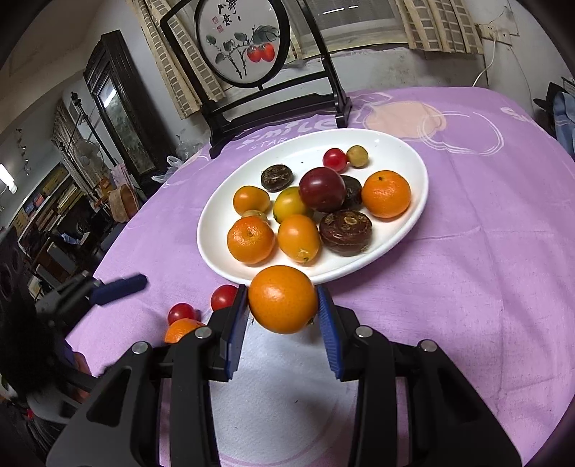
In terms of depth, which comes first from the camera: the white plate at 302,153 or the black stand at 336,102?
white plate
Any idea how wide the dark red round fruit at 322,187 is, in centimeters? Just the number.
3.8
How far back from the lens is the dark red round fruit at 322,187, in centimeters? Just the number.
16.8
